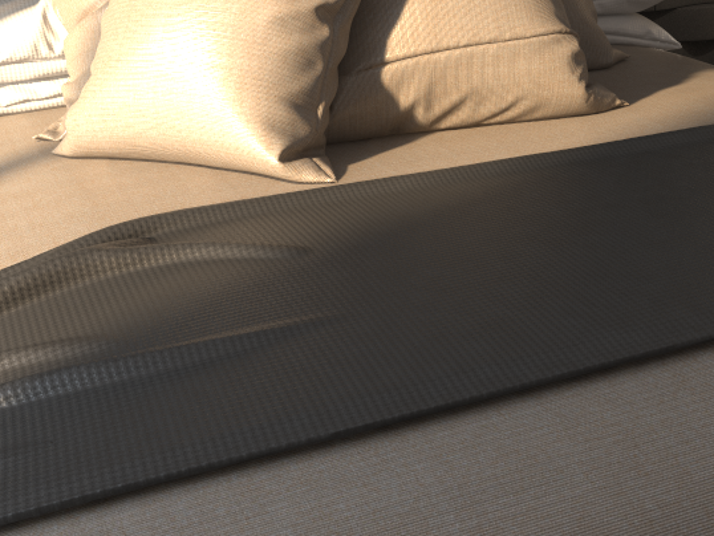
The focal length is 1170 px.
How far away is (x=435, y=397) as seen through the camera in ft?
3.69

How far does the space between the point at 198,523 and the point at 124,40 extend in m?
1.06

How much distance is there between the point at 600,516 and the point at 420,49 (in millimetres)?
1100

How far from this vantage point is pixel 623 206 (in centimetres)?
155

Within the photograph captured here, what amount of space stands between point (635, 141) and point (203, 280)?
759mm

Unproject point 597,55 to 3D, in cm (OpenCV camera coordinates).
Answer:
(50, -45, 242)

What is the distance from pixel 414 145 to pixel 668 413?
3.08 feet

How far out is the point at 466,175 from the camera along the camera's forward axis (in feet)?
5.57

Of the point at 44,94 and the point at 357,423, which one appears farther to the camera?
the point at 44,94

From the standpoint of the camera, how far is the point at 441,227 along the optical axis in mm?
1511

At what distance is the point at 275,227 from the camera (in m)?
1.55

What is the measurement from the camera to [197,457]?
1068 mm

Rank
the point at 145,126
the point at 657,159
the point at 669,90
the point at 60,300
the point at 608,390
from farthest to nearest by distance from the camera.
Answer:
the point at 669,90 → the point at 145,126 → the point at 657,159 → the point at 60,300 → the point at 608,390

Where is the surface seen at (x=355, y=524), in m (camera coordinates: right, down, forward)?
(0.00, 0.22, 1.00)

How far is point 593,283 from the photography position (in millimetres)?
1320

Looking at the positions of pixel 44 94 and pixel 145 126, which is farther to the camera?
pixel 44 94

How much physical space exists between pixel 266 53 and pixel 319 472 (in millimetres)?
895

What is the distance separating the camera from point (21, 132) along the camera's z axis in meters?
2.22

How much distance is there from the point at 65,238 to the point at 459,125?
2.35ft

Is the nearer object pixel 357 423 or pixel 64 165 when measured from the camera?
pixel 357 423

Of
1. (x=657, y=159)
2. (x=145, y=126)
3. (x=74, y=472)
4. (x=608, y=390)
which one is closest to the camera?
(x=74, y=472)

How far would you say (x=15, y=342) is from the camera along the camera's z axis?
52.6 inches

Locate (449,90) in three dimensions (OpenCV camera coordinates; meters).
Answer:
(0.16, -0.30, 1.98)
